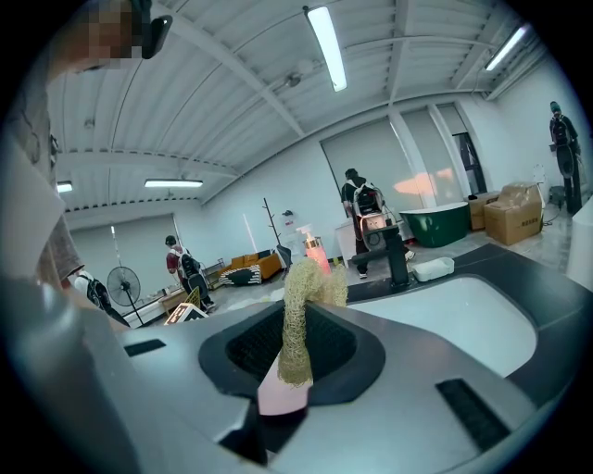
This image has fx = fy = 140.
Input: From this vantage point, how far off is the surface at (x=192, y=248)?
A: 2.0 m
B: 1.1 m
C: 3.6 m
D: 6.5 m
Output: C
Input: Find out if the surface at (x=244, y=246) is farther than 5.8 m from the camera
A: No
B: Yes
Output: A
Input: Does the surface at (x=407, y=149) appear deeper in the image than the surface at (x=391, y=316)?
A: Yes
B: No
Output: A
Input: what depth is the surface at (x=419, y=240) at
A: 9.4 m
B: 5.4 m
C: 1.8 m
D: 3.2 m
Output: C
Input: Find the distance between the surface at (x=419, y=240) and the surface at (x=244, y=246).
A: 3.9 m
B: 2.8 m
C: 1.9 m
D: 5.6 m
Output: A
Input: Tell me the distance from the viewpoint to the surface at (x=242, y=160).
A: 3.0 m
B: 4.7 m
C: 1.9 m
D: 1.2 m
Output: A
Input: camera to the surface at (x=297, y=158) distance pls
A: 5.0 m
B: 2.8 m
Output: B
